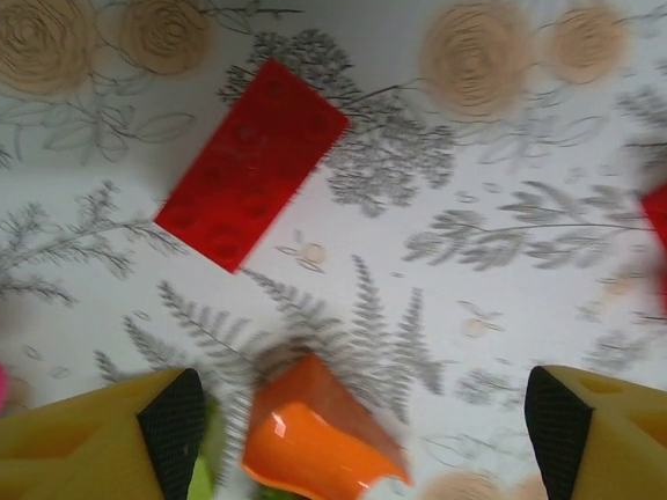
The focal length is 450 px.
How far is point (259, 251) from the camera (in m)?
0.167
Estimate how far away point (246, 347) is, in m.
0.175
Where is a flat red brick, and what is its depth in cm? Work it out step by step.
Position in the image: (250, 164)
Opposite edges: (190, 246), (311, 89)
Size in the image = sqrt((311 - 190)^2 + (246 - 89)^2) = 198 px
Real size ≈ 6.3 cm
Depth = focal length * real size / size in the image = 450 * 6.3 / 198 = 14.3 cm
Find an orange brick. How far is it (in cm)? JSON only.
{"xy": [317, 436], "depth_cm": 15.4}
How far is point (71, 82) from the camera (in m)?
0.147
